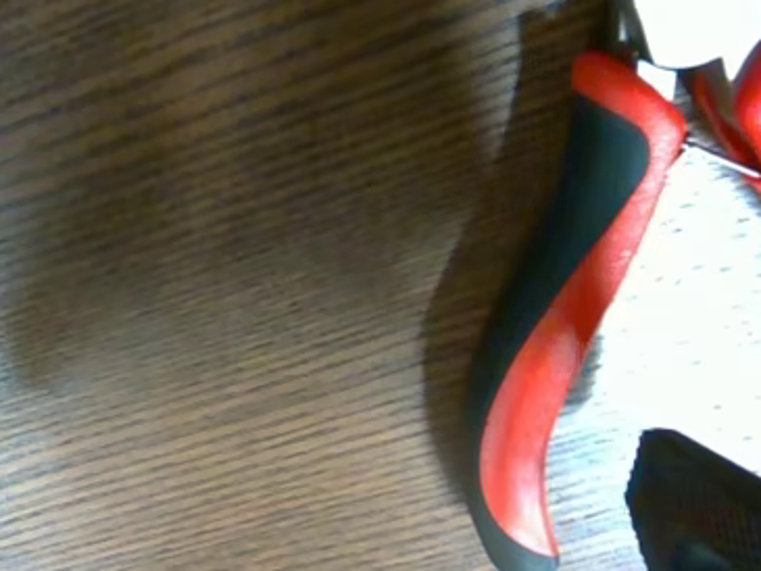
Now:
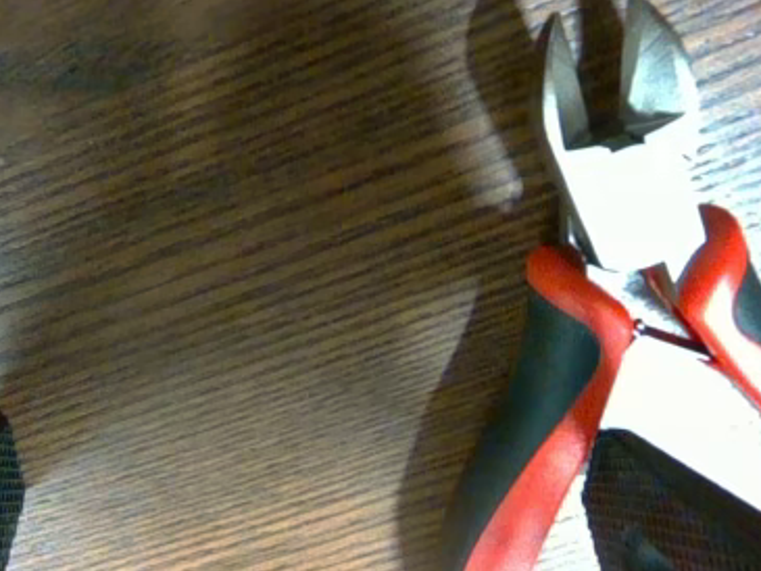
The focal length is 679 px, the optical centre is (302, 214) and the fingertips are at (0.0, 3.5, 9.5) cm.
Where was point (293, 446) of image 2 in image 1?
[319, 282]
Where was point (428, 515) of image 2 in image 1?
[452, 361]
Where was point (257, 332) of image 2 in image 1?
[282, 152]
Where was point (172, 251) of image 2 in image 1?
[200, 57]
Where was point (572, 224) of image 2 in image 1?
[625, 20]
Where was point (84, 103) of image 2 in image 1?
out of view
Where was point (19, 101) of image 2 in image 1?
out of view
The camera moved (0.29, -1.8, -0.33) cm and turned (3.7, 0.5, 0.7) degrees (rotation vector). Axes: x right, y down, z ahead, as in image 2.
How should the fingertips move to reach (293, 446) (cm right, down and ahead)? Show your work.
In image 1: (319, 282)
Lens distortion: small
Corrected for the turn = (319, 282) rotated by (-3.7, -0.5, -0.7) degrees = (314, 326)
Shift in y = 326 - 446 = -120 px
Pixels from centre = 326 - 214 = 112 px
Depth = (focal length · move down - pixels from centre · move ahead) / shift = (679 · (-1.8) - 112 · (-0.33)) / (-120) = (-1222.2 - (-36.96)) / (-120) = -1185.24 / (-120) = 9.9 cm
Right of the camera = (x - centre x) · depth / focal length = (293 - 302) · 9.9 / 679 = -0.1 cm
Down from the camera = (y - centre y) · depth / focal length = (446 - 214) · 9.9 / 679 = 3.4 cm
From the fingertips = (right, down, depth) - fingertips = (-0.1, 3.4, 9.9) - (0.0, 3.5, 9.5) = (-0.1, -0.1, 0.4) cm
Is that point where the fingertips would close? yes
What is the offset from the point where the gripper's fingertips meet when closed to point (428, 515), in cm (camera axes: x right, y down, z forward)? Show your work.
In image 1: (452, 361)
Lens distortion: small
Corrected for the turn = (452, 361) rotated by (-3.7, -0.5, -0.7) degrees = (450, 405)
Shift in y = 405 - 515 = -110 px
Pixels from centre = 405 - 214 = 191 px
Depth = (focal length · move down - pixels from centre · move ahead) / shift = (679 · (-1.8) - 191 · (-0.33)) / (-110) = (-1222.2 - (-63.03)) / (-110) = -1159.17 / (-110) = 10.5 cm
Right of the camera = (x - centre x) · depth / focal length = (428 - 302) · 10.5 / 679 = 1.9 cm
Down from the camera = (y - centre y) · depth / focal length = (515 - 214) · 10.5 / 679 = 4.7 cm
From the fingertips = (right, down, depth) - fingertips = (1.9, 4.7, 10.5) - (0.0, 3.5, 9.5) = (1.9, 1.2, 1.0) cm
Is that point where the fingertips would close? maybe
